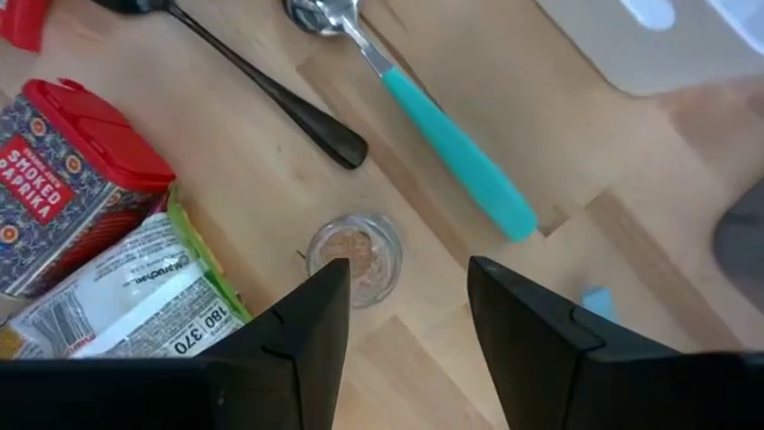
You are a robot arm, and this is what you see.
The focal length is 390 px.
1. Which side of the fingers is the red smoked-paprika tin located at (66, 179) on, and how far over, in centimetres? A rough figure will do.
15 cm left
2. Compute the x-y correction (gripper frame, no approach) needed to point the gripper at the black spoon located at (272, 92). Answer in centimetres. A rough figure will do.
7 cm left / 4 cm up
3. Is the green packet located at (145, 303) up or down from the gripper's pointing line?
down
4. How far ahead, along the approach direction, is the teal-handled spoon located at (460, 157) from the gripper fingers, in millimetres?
approx. 99 mm
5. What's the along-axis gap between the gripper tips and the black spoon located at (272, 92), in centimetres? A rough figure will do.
approx. 12 cm
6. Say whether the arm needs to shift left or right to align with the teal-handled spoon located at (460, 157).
right
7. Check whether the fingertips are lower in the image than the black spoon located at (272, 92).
yes
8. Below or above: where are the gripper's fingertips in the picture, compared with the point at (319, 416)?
above
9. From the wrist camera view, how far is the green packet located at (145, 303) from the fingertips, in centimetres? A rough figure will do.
approx. 13 cm
